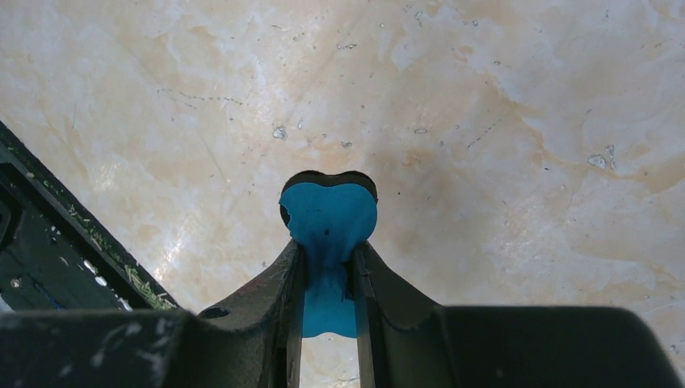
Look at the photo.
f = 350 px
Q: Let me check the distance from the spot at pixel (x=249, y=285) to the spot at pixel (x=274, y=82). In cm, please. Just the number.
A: 14.9
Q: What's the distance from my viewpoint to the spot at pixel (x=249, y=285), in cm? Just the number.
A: 9.6
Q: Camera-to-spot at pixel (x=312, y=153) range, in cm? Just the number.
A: 21.2
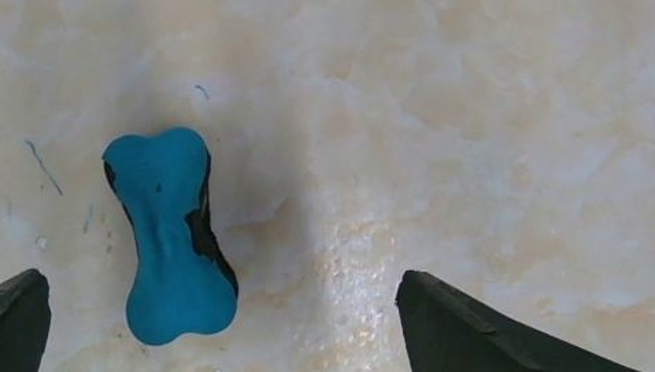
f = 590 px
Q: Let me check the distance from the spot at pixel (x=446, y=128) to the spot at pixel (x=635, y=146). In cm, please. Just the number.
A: 7.6
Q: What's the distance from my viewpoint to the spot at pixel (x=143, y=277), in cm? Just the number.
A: 19.6
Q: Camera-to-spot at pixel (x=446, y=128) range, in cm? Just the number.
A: 23.8
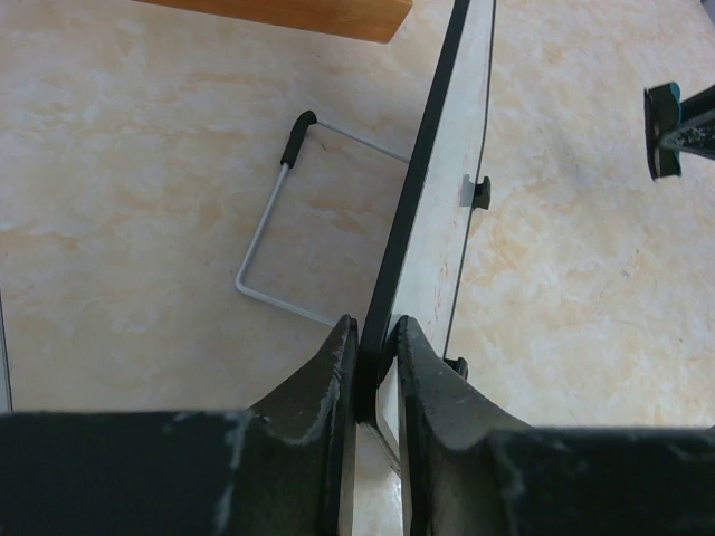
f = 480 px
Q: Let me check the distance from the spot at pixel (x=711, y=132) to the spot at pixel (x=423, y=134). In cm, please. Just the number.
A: 31.9
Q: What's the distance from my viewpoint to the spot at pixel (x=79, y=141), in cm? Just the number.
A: 29.7
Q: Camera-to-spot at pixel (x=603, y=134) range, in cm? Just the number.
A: 55.0
